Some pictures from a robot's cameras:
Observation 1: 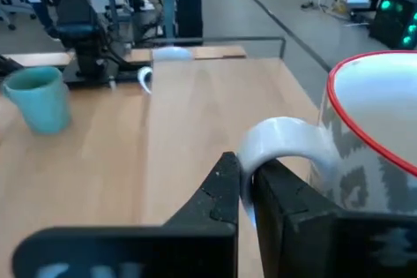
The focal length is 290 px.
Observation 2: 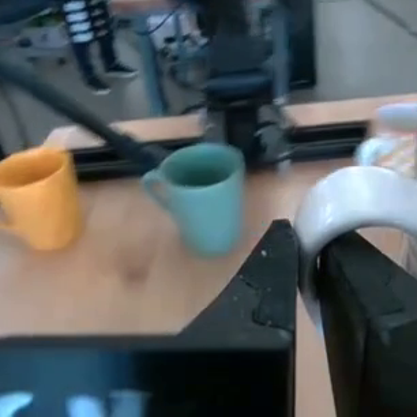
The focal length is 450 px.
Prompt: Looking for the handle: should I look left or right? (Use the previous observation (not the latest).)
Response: right

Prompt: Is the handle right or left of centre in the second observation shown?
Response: right

